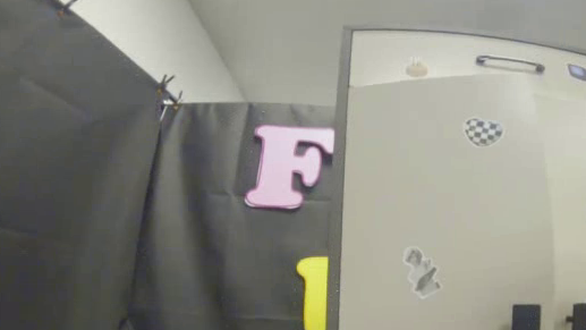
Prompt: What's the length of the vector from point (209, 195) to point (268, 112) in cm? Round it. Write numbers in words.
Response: forty-one centimetres

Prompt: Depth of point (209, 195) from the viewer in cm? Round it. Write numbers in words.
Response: one hundred sixteen centimetres

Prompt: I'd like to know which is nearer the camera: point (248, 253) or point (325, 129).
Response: point (248, 253)

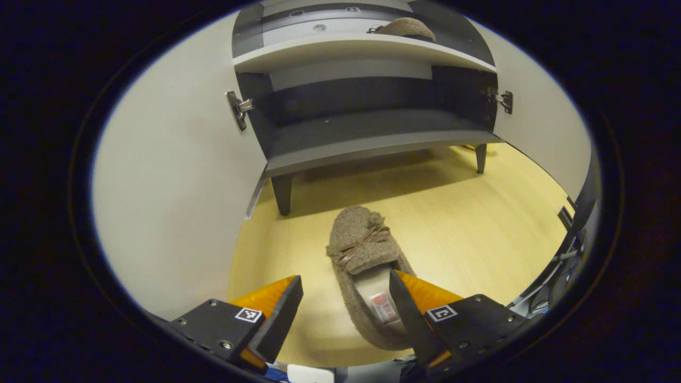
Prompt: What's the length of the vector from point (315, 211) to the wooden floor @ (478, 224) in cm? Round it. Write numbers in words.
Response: thirty centimetres

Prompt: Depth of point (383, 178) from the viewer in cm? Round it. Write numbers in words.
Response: thirty-six centimetres

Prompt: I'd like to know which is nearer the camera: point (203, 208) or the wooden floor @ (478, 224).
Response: point (203, 208)

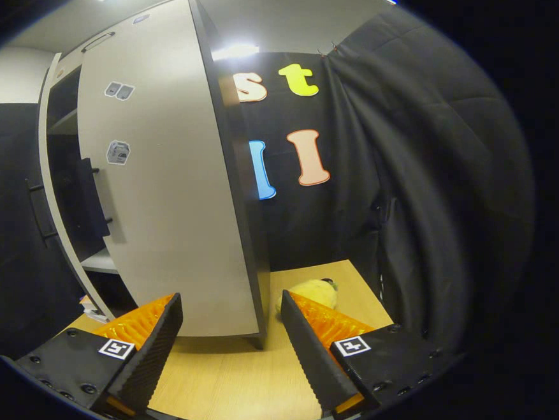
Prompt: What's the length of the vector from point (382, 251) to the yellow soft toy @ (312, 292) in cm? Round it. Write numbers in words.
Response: fifty-four centimetres

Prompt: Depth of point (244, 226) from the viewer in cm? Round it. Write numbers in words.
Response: thirty centimetres

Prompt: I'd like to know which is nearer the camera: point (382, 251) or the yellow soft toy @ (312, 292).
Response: the yellow soft toy @ (312, 292)

